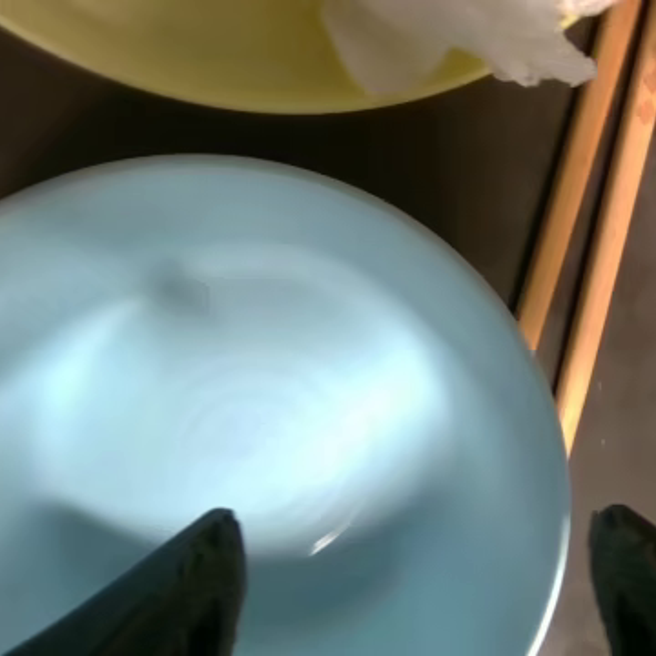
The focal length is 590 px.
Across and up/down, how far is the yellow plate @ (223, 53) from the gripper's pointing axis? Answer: Left: 1.5 in, up: 2.8 in
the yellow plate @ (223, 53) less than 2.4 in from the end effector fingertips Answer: No
